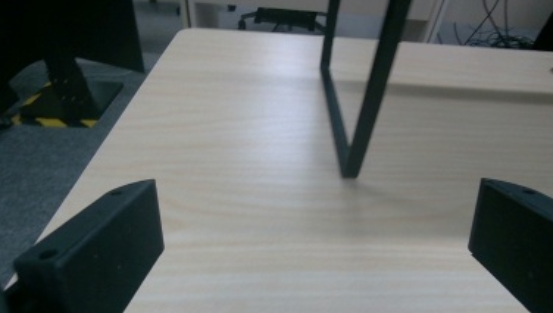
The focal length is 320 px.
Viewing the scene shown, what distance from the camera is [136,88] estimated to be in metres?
1.448

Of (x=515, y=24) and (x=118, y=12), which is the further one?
(x=515, y=24)

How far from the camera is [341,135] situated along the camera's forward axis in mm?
295

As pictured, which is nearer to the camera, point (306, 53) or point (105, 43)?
point (306, 53)

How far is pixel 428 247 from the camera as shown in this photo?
0.688ft

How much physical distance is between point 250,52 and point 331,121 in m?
0.160

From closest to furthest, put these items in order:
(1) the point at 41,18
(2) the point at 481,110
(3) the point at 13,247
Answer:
(2) the point at 481,110, (3) the point at 13,247, (1) the point at 41,18

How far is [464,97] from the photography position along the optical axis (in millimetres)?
384

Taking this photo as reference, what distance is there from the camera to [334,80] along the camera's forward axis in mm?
385

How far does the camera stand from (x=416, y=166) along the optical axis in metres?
0.277

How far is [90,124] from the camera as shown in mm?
1215

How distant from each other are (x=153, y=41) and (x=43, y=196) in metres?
1.236

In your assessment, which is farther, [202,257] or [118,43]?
[118,43]

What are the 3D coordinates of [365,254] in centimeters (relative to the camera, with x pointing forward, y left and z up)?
(20.5, -5.8, -6.4)

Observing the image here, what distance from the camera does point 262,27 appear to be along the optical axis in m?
2.070

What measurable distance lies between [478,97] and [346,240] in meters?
0.296

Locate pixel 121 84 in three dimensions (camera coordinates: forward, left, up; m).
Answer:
(1.458, 0.693, 0.322)

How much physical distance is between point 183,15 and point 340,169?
59.16 inches

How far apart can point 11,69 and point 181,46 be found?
3.677ft

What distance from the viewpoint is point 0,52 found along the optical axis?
1115 mm

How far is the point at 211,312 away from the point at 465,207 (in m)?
0.199

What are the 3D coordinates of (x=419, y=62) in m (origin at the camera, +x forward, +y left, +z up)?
(0.456, -0.207, 0.136)

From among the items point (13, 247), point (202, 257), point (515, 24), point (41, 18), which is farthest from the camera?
point (515, 24)
